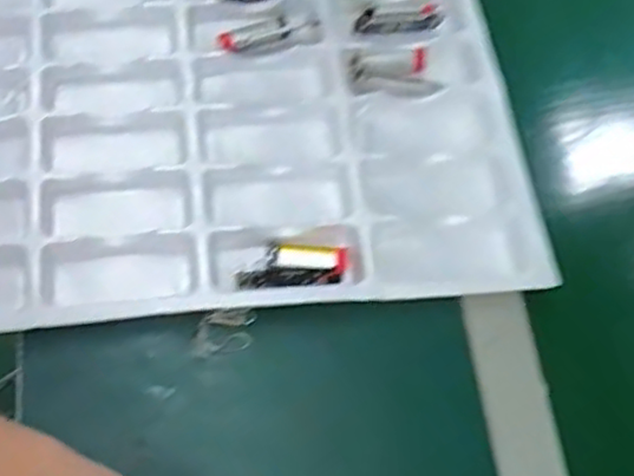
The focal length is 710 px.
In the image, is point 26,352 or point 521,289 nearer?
point 26,352

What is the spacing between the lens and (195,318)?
1.524ft

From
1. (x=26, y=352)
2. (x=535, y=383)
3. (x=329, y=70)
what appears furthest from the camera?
(x=329, y=70)

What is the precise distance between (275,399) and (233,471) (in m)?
0.05

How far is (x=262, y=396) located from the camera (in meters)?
0.46

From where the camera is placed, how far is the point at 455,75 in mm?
568

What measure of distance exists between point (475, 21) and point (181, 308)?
1.072 ft

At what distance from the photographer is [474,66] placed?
1.849 ft

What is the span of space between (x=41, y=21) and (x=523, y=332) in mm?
416

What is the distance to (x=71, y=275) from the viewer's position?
18.20 inches

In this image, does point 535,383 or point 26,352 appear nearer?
point 26,352

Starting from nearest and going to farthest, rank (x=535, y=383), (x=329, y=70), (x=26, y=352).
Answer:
(x=26, y=352)
(x=535, y=383)
(x=329, y=70)

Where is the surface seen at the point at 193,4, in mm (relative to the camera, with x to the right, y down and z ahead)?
(-98, -183, 559)

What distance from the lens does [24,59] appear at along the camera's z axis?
513 millimetres

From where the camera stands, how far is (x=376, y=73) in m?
0.56

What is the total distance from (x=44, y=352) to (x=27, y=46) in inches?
9.34

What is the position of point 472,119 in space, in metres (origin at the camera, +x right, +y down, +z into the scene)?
(0.110, -0.085, 0.543)

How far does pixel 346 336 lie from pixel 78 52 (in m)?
0.30

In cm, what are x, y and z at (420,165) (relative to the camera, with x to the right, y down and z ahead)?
(7.2, -5.1, 53.2)

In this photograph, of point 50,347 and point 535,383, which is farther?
point 535,383

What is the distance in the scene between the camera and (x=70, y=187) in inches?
18.94

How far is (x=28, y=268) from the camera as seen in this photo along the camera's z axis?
0.45 meters

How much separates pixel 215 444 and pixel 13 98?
29.0 centimetres
